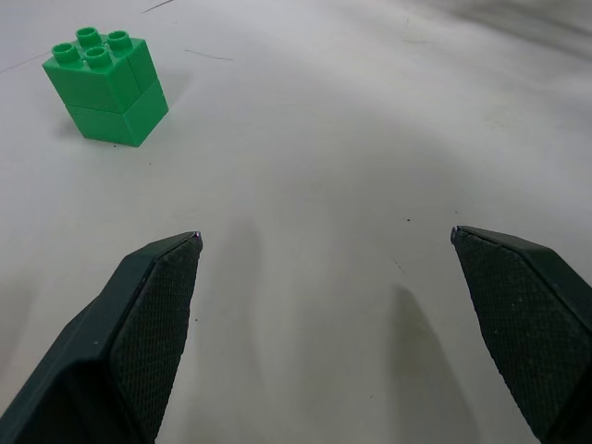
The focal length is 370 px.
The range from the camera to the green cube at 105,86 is 15 cm.
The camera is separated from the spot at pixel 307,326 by 12 cm.
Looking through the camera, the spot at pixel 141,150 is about 18 cm away.
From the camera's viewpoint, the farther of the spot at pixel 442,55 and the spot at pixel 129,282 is the spot at pixel 442,55.
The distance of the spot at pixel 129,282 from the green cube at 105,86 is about 12 cm.
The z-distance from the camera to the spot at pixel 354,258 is 13 cm.
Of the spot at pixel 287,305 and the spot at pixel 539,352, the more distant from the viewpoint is the spot at pixel 287,305.
